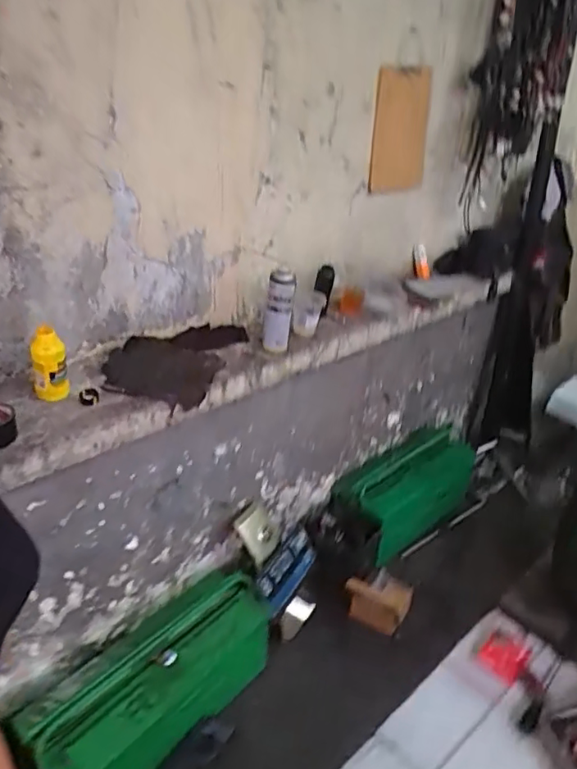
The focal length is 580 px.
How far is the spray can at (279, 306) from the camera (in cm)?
140.0
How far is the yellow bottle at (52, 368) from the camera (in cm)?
114.7
